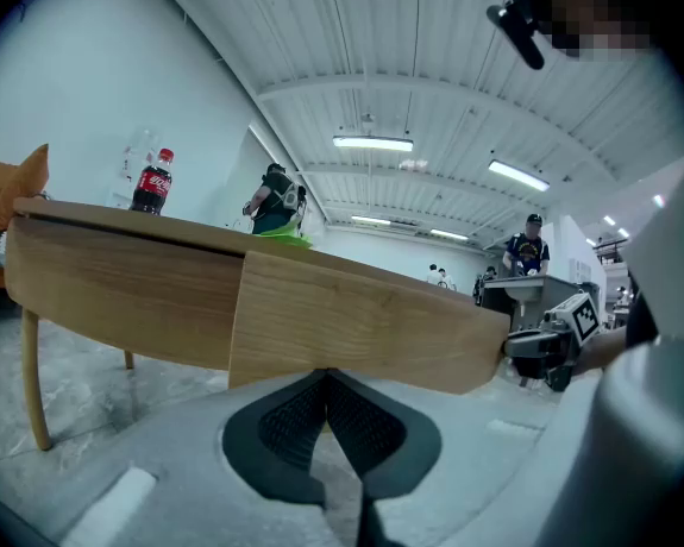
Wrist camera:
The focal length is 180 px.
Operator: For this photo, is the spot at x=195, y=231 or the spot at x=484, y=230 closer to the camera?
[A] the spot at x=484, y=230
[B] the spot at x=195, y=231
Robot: [B]
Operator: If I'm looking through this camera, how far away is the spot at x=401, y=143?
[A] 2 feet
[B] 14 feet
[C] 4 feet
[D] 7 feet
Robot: [D]
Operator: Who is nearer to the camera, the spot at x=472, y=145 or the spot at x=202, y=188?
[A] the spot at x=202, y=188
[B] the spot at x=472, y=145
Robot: [A]
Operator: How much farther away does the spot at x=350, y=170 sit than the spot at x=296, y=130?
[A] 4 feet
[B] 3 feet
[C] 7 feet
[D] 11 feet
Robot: [B]
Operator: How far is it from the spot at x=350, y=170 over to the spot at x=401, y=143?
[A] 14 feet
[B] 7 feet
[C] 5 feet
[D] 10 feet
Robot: [C]
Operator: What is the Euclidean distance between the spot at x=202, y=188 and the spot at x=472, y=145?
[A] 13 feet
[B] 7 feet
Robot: [A]
